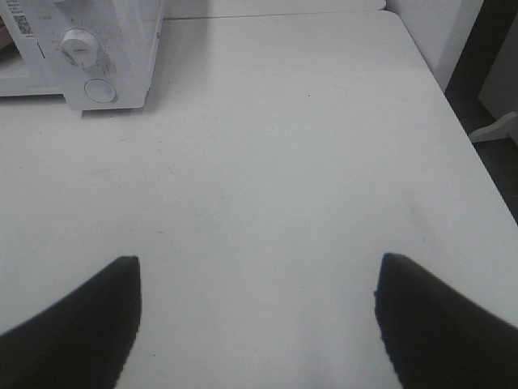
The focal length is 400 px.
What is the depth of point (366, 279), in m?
0.379
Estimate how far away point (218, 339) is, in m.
0.345
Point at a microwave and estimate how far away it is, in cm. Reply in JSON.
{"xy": [87, 52], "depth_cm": 43.2}
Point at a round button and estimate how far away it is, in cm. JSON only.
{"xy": [99, 89], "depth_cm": 48.8}
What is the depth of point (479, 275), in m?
0.381
